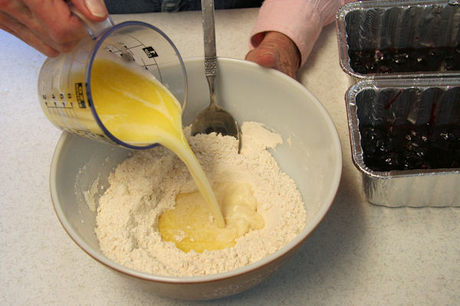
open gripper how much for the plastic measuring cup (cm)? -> ~11.1 centimeters
